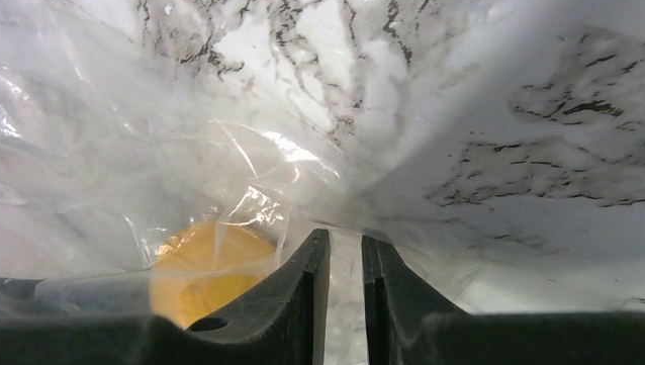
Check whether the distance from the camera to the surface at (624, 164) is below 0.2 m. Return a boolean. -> true
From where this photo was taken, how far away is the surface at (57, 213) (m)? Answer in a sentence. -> The surface at (57, 213) appears at a camera distance of 0.219 m.
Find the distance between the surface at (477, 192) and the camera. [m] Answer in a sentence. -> The distance from the camera to the surface at (477, 192) is 0.112 m.
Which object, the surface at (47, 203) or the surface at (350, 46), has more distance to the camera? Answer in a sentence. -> Of the pair the surface at (47, 203) and the surface at (350, 46), the one farther out is the surface at (47, 203).
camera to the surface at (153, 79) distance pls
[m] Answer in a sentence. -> The surface at (153, 79) appears at a camera distance of 0.161 m.
